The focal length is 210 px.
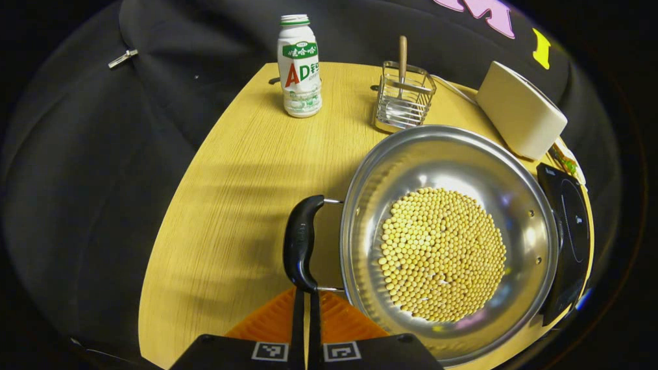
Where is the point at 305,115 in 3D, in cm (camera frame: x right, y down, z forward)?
(-3.4, -12.5, 31.3)

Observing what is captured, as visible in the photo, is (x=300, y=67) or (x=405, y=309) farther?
(x=300, y=67)

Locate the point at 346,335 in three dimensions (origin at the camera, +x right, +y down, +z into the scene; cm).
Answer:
(1.0, 8.0, 7.4)

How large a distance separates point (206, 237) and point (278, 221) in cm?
8.4

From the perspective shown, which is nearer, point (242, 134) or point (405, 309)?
point (405, 309)

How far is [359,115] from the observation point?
0.33 meters

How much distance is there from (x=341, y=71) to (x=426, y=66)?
33.8 centimetres

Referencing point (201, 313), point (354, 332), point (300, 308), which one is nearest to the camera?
point (354, 332)

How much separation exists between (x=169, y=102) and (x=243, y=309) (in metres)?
0.63

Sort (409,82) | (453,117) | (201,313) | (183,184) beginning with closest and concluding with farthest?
(201,313) → (183,184) → (453,117) → (409,82)

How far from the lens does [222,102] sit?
59.6cm

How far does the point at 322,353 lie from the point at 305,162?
236mm

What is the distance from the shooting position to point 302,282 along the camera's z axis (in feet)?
0.40

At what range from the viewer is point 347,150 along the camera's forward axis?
11.09 inches

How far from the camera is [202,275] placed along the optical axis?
0.17 meters

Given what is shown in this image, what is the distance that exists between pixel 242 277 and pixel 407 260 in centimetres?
16.7

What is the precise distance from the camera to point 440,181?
0.24 m

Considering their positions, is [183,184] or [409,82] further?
[409,82]

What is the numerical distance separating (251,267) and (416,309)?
174mm

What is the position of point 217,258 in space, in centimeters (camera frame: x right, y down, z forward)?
(-11.3, 8.5, 18.2)

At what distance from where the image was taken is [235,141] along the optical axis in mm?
283

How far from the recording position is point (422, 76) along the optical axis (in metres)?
0.48

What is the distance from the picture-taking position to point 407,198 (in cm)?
23.4
